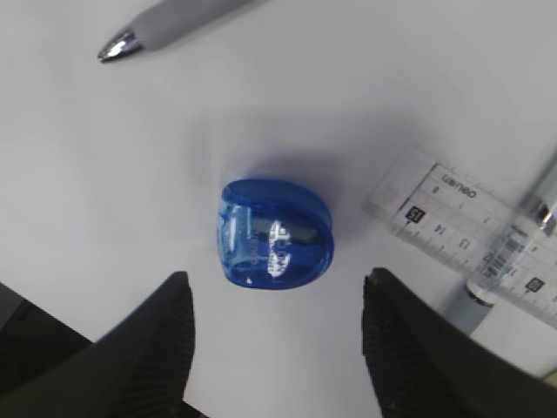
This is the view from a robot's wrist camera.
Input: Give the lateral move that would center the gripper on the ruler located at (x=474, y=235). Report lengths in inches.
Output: Something like 2.6 inches right.
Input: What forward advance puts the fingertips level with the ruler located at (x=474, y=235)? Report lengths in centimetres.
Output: It's 2.1 centimetres.
